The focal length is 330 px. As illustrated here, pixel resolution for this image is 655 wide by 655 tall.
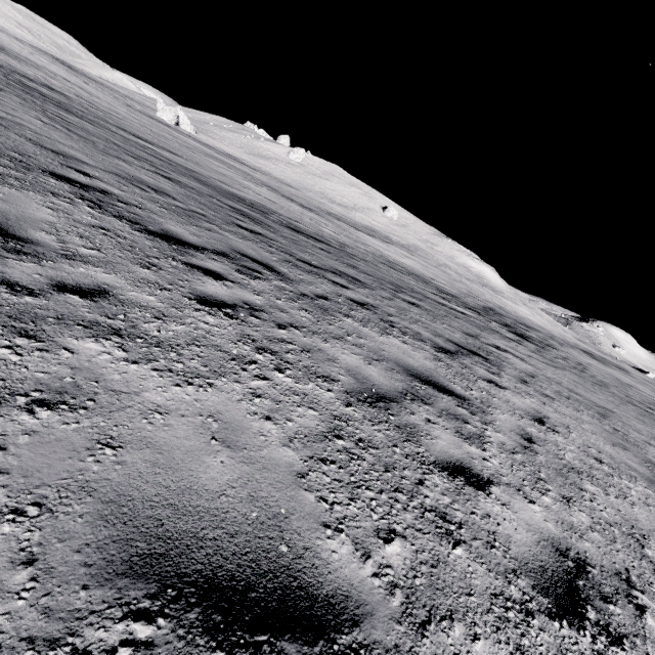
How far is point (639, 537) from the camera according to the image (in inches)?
144

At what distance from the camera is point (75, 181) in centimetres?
568

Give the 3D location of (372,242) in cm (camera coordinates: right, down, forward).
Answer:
(438, -841, 3222)

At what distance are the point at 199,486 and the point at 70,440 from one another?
2.27 feet

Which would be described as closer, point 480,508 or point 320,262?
point 480,508

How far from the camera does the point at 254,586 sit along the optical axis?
1486 millimetres

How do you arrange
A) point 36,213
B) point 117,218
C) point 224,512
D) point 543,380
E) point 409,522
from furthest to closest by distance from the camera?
point 543,380, point 117,218, point 36,213, point 409,522, point 224,512

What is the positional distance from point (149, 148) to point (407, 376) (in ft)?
57.8

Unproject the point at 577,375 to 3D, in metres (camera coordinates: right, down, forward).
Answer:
(11.52, 2.19, 15.08)

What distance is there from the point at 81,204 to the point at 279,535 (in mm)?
5440

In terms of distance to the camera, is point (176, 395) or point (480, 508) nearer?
point (176, 395)

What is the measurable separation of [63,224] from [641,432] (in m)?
14.2

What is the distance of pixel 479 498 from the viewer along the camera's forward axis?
9.55ft

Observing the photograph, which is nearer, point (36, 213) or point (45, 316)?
point (45, 316)

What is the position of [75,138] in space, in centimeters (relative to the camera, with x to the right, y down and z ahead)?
(-710, -531, 921)

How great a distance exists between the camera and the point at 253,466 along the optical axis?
208cm

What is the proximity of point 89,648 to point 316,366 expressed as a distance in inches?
109

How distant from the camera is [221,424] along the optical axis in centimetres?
227

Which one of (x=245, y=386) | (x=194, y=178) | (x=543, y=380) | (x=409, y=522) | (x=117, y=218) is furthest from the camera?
(x=194, y=178)

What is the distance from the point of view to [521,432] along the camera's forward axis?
4.91 m

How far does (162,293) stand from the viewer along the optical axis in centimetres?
356

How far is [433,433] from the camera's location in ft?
11.8

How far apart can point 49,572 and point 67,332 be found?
167cm
